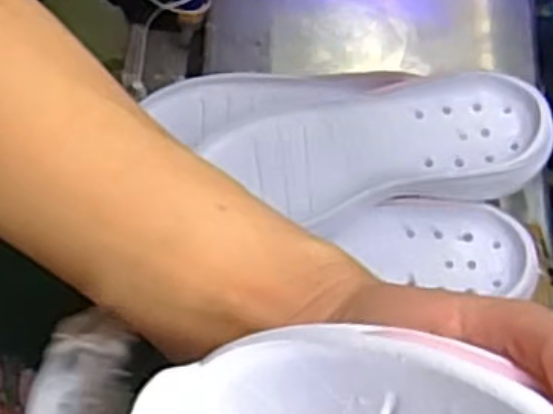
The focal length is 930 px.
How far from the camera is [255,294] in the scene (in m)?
0.27

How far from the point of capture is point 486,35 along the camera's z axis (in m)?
0.66

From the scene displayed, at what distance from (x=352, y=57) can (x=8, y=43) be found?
1.326 ft

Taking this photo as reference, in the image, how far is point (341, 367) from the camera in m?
0.24

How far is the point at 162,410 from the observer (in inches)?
10.10

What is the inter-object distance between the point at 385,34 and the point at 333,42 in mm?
37

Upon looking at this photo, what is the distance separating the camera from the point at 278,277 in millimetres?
273

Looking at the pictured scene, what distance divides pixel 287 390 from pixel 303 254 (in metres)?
0.04

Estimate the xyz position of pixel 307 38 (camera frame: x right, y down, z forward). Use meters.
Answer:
(0.022, -0.121, 0.664)

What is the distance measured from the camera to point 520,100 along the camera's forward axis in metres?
0.56

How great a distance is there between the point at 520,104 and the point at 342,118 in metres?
0.11

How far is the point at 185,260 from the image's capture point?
0.27m

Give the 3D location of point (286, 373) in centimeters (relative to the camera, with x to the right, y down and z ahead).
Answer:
(0.2, 4.4, 25.1)

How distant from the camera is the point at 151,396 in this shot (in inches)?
10.06

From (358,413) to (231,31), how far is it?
0.46 metres

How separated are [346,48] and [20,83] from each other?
16.25 inches

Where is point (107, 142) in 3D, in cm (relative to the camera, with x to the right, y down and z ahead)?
(-5.1, -2.0, 28.1)

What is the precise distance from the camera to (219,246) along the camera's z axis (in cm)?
27.5
